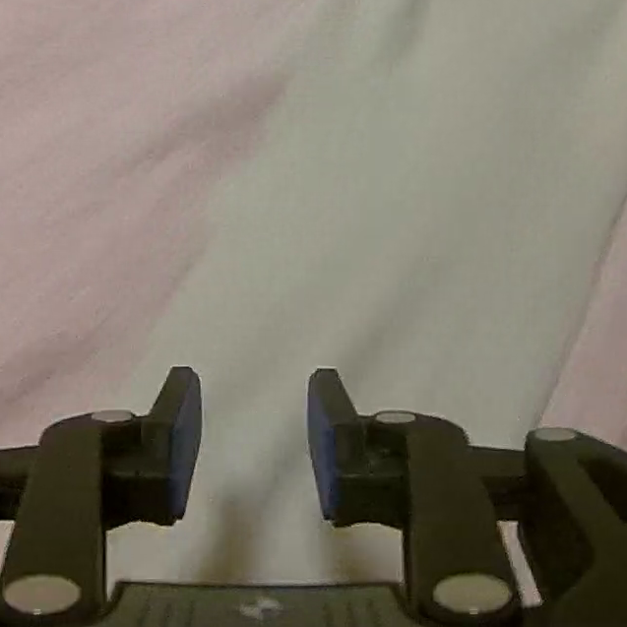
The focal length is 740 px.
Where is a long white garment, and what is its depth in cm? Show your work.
Pixel: (516, 11)
Endpoints: (281, 103), (600, 257)
Size in pixels = √((600 - 281)² + (257 - 103)²) = 354 px
True size ≈ 15.6 cm
Depth = focal length · true size / size in pixels = 740 · 15.6 / 354 = 32.6 cm
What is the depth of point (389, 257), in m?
0.291
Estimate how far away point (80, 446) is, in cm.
9.2
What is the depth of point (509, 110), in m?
0.325
